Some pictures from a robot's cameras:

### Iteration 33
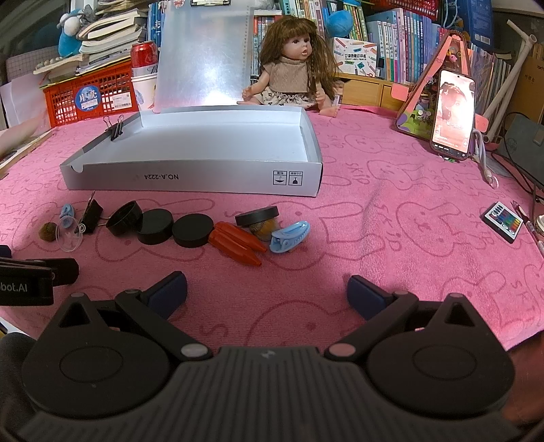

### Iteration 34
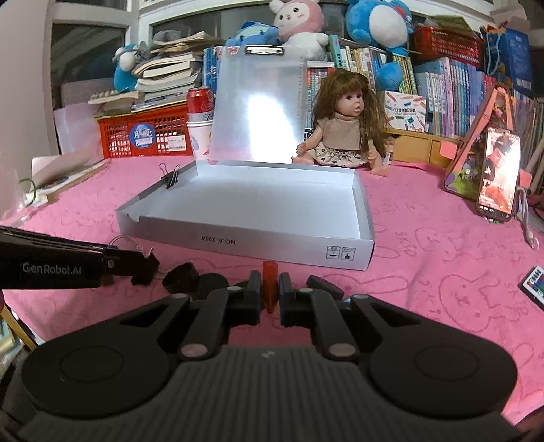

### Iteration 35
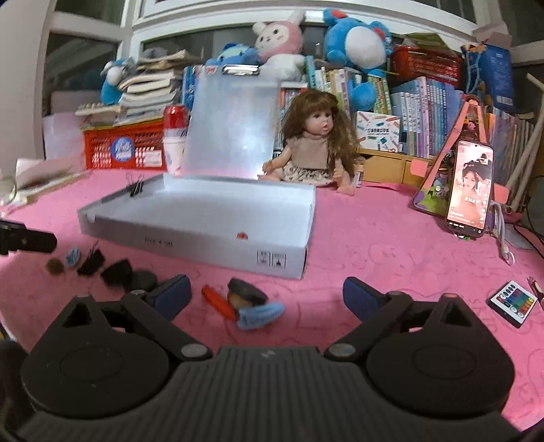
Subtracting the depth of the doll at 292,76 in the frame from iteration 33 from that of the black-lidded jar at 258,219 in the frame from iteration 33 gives -31.5 cm.
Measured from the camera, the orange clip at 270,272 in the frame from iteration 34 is 12.2 cm away.
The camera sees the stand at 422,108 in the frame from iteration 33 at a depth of 41.5 cm.
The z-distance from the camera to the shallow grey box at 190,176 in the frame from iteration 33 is 23.1 cm.
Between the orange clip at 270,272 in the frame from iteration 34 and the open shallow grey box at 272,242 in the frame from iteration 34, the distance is 12.2 cm.
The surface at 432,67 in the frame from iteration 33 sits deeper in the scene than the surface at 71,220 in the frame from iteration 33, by 15.7 cm.
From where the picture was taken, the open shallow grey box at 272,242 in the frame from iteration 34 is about 24.3 cm away.
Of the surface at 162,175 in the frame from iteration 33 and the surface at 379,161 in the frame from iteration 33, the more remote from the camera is the surface at 379,161 in the frame from iteration 33.
